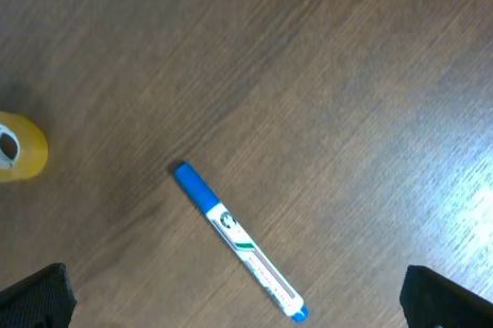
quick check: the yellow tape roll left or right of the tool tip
left
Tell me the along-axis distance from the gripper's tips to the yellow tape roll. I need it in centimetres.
18.4cm
